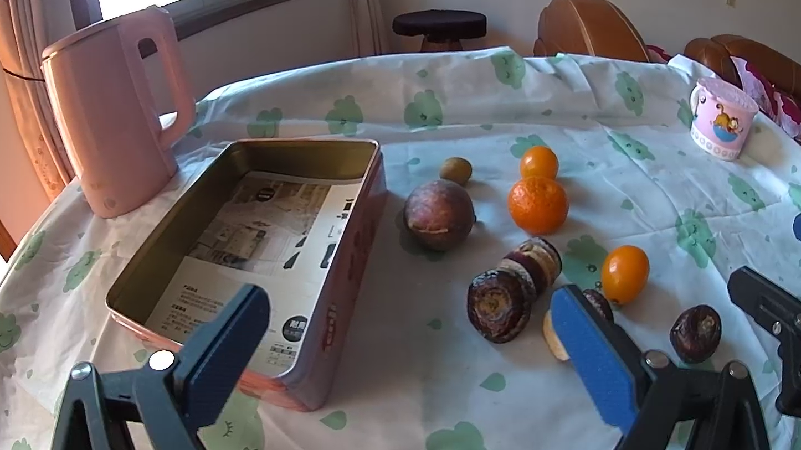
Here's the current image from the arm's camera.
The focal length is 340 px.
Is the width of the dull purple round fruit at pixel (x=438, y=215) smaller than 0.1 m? yes
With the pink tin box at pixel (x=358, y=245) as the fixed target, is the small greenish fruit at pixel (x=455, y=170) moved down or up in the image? down
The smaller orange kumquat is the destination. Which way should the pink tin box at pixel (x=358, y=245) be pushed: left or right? right
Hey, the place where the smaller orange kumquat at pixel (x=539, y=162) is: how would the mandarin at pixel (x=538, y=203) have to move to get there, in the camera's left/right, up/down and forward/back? 0.021 m right, 0.033 m up and 0.049 m forward
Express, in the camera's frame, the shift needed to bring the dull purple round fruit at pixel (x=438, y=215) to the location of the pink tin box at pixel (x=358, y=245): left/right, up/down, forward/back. 0.051 m left, 0.019 m down and 0.000 m back
